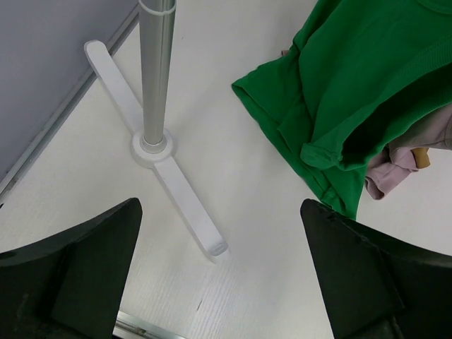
the green garment @ column 364, row 70 offset left or right of the fingertips	Right 15.4cm
the pink garment @ column 388, row 169 lateral offset relative to the gripper	Right 28.1cm
end effector to the green garment @ column 364, row 70 axial	20.2cm
TCP approach offset of the pink garment @ column 388, row 169	23.1cm
